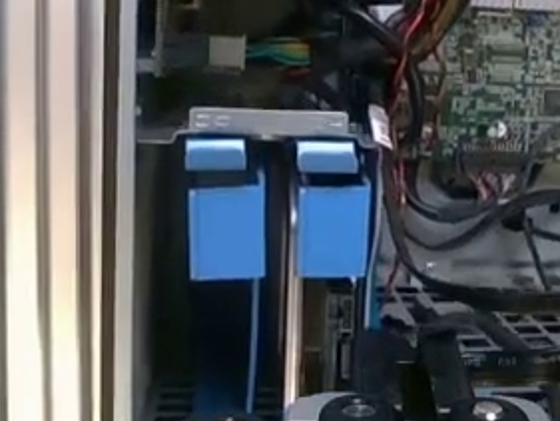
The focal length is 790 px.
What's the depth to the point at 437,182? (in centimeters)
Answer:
approximately 37 centimeters
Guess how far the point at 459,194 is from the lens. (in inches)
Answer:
approximately 14 inches
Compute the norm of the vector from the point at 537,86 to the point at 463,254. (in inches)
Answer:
approximately 3 inches
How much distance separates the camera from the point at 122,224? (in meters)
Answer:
approximately 0.21 meters
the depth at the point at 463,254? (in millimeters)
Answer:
approximately 384 millimeters
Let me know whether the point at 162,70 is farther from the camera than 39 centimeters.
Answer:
nope
